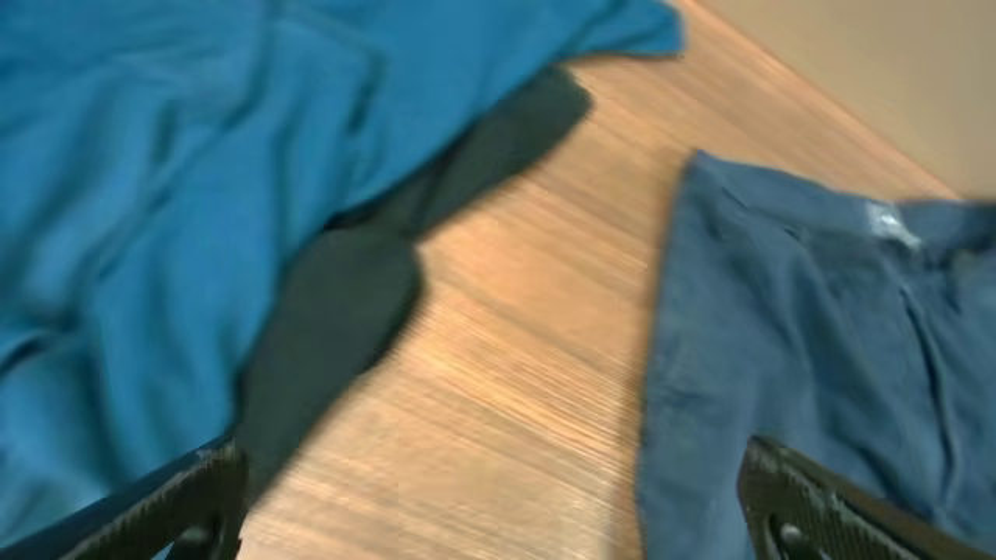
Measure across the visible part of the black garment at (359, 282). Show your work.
Real size ≈ 24.6 cm
Opposite edges: (235, 431), (524, 86)
Apparent size = sqrt((524 - 235)^2 + (431 - 86)^2) = 450 px
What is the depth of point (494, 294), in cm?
29.7
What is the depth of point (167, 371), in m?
0.199
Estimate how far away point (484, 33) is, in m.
0.300
